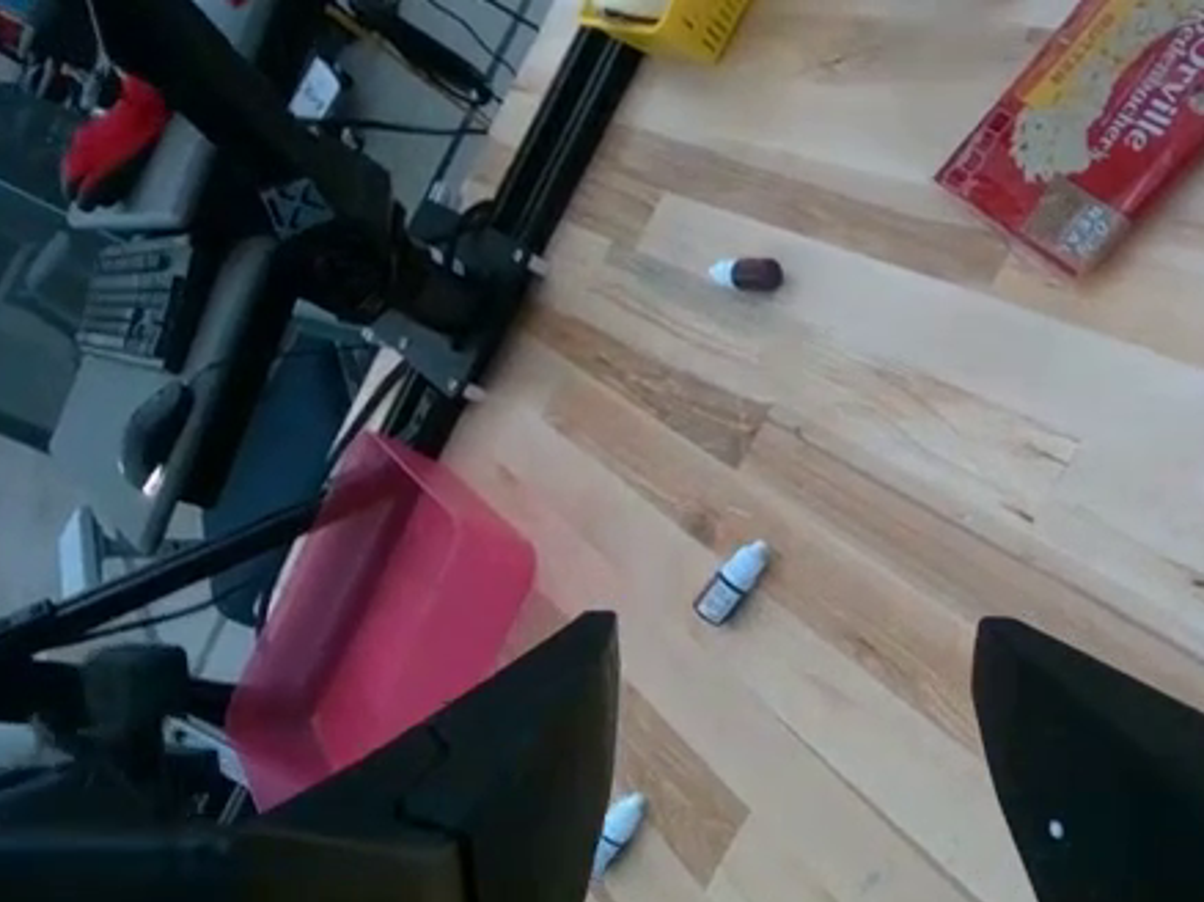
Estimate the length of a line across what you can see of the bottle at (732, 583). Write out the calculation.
Physical size: about 4.9 cm
Edge pixels: (704, 619), (765, 545)
Size in the image = sqrt((765 - 704)^2 + (619 - 545)^2) = 96 px
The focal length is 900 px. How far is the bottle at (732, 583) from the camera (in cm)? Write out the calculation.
Depth = focal length * physical size / size in the image = 900 * 4.9 / 96 = 45.9 cm
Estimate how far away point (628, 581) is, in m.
0.522
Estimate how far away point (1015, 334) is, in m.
0.400
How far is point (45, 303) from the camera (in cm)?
167.6
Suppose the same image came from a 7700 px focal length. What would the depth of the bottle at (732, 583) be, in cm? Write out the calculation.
Depth = focal length * physical size / size in the image = 7700 * 4.9 / 96 = 393.0 cm
